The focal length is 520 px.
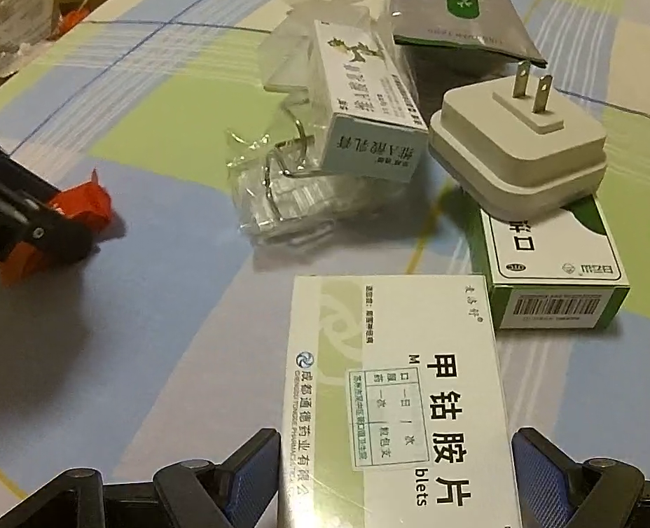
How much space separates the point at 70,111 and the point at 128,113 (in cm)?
5.7

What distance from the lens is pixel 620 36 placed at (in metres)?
0.364

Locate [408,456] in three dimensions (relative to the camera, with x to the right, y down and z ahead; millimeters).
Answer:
(19, 45, 117)

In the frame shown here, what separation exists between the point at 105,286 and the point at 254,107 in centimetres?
14.6

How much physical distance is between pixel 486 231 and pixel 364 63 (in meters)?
0.102

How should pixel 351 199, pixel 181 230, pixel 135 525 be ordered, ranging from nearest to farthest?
pixel 135 525 → pixel 351 199 → pixel 181 230

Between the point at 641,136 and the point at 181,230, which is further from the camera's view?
the point at 641,136

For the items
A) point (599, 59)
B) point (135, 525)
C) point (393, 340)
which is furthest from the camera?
point (599, 59)

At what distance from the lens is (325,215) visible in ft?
0.757

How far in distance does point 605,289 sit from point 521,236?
3.8 centimetres

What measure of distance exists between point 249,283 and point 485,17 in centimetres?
19.0

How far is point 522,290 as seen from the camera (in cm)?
17.9

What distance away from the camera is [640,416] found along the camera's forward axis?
0.168m

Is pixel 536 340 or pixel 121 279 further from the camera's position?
pixel 121 279

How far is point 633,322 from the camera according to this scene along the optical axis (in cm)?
19.5

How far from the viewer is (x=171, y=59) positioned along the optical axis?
370 millimetres

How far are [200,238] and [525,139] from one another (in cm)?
15.2

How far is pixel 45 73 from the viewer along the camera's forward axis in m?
0.391

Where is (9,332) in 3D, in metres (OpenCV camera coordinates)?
(-0.155, 0.029, 0.220)

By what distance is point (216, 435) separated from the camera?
0.182 m

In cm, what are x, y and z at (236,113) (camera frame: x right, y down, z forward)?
(-5.6, -9.3, 31.2)

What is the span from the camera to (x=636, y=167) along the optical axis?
10.23 inches

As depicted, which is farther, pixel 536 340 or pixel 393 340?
pixel 536 340
